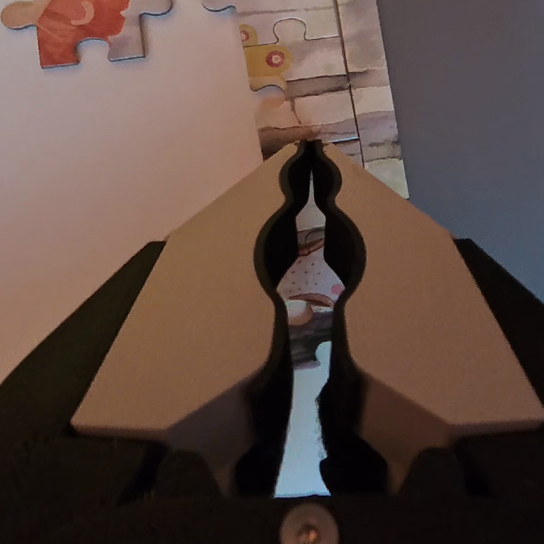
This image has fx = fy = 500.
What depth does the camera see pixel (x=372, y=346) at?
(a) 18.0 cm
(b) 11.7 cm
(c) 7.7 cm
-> c
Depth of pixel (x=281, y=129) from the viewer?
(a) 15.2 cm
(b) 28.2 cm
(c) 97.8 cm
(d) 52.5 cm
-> a
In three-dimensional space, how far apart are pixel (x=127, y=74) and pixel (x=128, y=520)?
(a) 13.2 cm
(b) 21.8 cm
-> a
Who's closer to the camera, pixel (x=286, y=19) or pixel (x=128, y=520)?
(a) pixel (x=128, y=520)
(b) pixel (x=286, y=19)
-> a
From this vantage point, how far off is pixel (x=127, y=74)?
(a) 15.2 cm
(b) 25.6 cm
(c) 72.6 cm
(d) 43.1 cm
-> a
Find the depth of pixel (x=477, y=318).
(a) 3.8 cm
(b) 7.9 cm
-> b
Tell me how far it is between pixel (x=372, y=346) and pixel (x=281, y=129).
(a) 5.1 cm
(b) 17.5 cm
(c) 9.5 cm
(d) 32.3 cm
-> c
